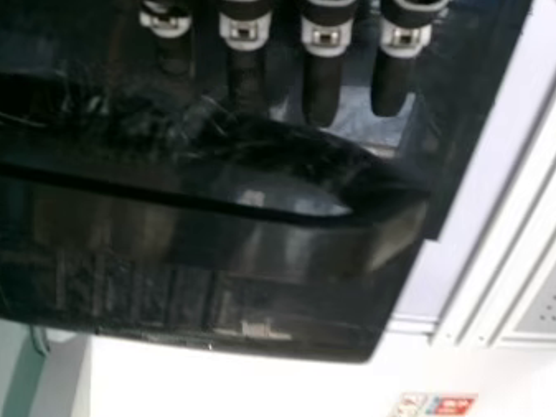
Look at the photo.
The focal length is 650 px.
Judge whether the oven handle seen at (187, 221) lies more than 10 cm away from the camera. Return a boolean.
true
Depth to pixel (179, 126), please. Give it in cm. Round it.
21 cm, roughly.
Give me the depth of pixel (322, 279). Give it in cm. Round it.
It's roughly 24 cm from the lens.
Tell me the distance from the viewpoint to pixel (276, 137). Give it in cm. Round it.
21 cm.
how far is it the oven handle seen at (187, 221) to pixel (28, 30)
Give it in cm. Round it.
I'd say 9 cm.
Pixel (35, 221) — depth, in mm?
Its depth is about 230 mm.
